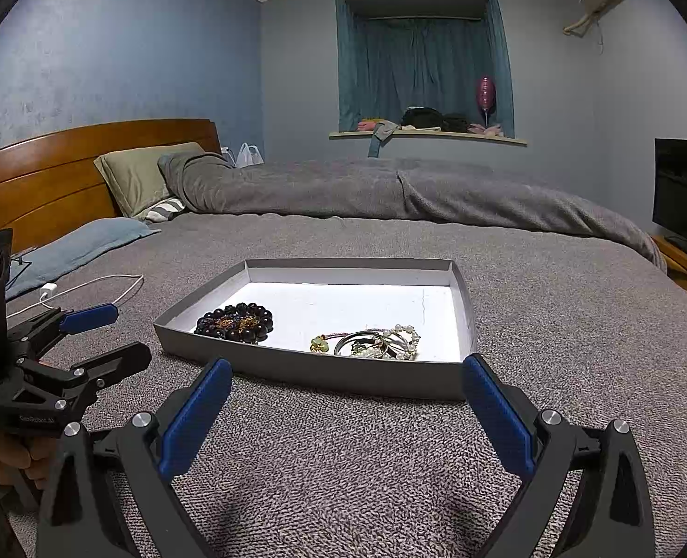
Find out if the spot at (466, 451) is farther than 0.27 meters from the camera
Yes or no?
No.
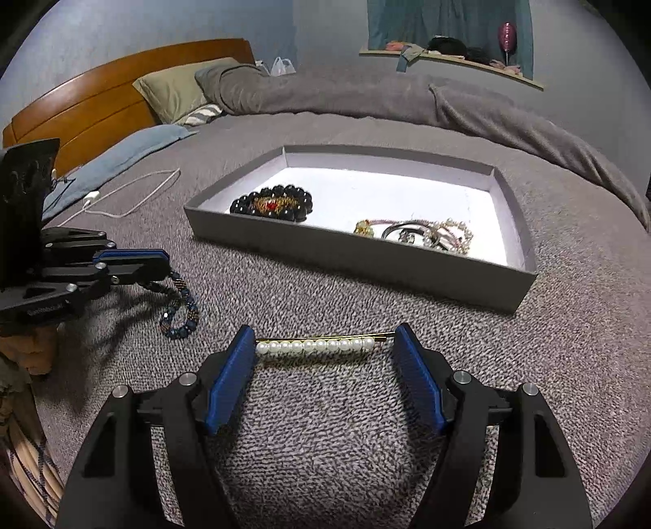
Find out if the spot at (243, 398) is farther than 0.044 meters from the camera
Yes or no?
Yes.
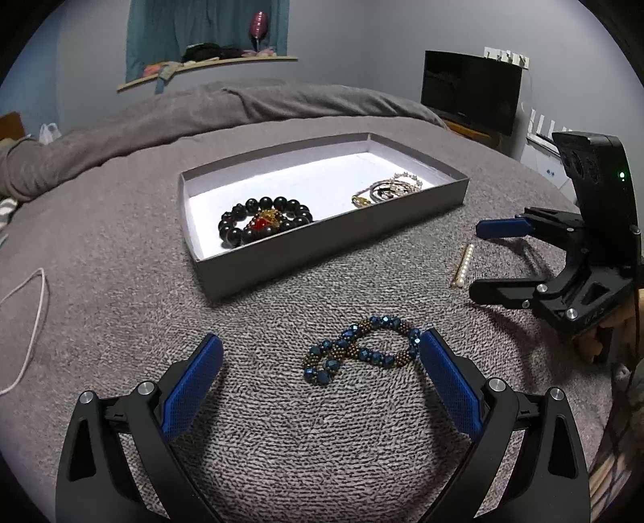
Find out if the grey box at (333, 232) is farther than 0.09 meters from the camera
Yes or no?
Yes.
